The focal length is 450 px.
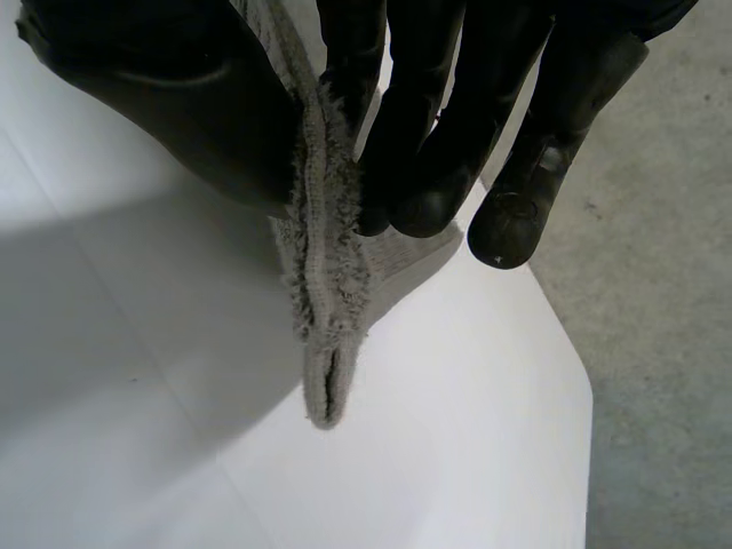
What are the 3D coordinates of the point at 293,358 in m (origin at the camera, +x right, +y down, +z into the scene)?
(-0.036, 0.046, 0.237)

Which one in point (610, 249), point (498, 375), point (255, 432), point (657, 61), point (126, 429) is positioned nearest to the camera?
point (126, 429)

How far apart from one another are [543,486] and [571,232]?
34.1cm

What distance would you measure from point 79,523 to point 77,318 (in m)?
0.069

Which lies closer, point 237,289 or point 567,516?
point 237,289

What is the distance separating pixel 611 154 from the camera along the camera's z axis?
1.813ft

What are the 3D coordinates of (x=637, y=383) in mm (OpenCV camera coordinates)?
(389, 160, 631)

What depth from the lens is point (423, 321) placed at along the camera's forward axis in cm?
35.1

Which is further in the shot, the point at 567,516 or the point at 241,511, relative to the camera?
the point at 567,516

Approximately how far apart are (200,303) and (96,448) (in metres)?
0.073

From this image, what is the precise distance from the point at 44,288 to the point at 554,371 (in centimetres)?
53.0

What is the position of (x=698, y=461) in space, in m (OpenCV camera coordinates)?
(0.473, 0.268, 0.627)

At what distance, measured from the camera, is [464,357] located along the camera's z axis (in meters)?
0.380

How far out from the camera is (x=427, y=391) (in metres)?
0.315

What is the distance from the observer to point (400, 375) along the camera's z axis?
0.300 m

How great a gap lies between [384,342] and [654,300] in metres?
0.464

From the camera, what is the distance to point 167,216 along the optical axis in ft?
0.705

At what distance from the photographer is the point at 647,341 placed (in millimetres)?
606

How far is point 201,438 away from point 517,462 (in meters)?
0.294

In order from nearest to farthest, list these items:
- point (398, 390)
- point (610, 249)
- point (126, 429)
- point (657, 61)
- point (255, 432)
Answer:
point (126, 429) → point (255, 432) → point (398, 390) → point (657, 61) → point (610, 249)

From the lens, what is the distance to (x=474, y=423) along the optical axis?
348mm

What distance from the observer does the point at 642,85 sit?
1.688 feet

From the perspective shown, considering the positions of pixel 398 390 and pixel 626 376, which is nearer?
pixel 398 390
